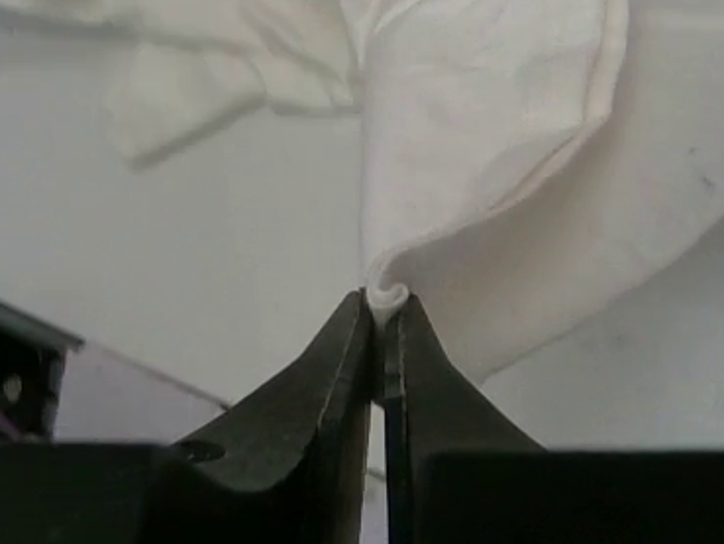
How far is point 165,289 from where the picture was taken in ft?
1.75

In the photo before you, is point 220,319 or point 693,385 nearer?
point 693,385

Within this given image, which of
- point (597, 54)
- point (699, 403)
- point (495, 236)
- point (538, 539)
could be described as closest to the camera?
point (538, 539)

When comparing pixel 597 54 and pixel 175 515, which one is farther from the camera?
pixel 597 54

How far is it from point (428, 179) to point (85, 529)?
6.80 inches

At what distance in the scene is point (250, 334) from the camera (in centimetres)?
49.2

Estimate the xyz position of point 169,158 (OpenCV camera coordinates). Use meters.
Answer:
(-0.131, -0.079, 0.534)

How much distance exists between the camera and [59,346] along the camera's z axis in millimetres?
585

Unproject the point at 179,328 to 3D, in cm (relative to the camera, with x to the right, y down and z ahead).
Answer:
(-12.1, 3.7, 52.5)

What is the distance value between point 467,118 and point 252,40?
304 millimetres

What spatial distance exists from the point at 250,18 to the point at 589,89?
12.37 inches

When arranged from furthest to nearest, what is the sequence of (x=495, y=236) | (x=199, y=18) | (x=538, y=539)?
(x=199, y=18), (x=495, y=236), (x=538, y=539)

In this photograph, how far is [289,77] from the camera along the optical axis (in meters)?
0.47

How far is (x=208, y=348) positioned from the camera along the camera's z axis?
510 millimetres

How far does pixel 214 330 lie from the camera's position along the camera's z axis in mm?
509

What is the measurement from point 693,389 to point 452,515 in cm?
35.3

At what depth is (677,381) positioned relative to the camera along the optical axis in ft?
1.16

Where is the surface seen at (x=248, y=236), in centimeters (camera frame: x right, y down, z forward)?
(-7.2, -2.3, 49.5)

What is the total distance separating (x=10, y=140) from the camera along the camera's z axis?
2.074 feet

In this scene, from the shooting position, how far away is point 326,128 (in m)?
0.46

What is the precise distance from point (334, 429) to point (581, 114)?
6.01 inches

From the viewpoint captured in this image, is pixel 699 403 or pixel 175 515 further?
pixel 699 403

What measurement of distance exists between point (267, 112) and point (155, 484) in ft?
1.54
